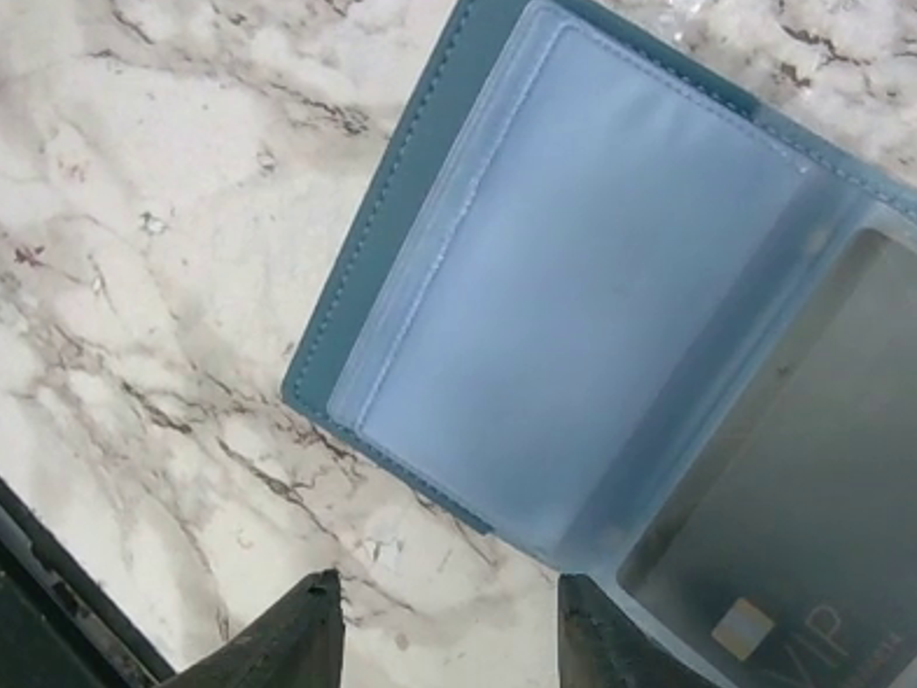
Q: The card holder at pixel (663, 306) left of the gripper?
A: nope
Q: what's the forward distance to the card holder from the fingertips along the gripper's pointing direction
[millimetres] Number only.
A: 55
